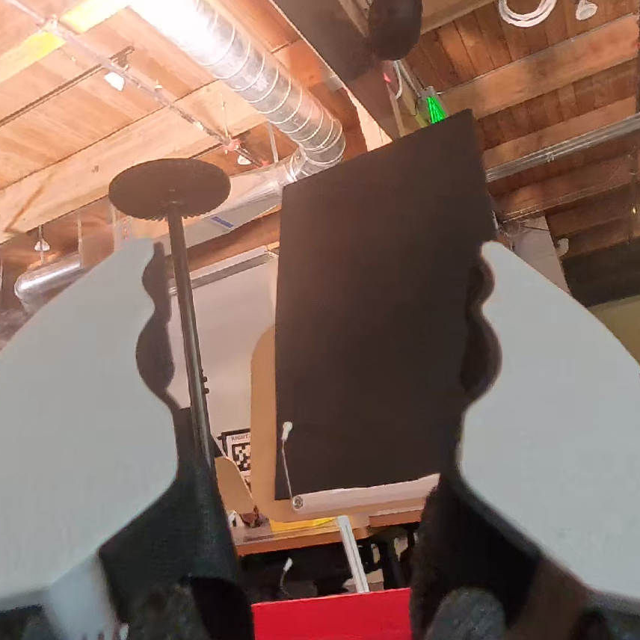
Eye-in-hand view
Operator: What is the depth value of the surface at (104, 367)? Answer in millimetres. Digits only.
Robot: 90
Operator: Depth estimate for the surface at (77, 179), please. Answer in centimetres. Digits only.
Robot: 432.0
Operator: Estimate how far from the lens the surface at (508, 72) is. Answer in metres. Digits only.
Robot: 4.295
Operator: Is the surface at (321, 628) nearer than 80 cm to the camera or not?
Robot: yes
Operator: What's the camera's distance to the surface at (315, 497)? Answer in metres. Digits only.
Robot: 0.630
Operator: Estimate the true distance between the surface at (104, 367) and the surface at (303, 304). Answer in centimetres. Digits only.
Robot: 65.4
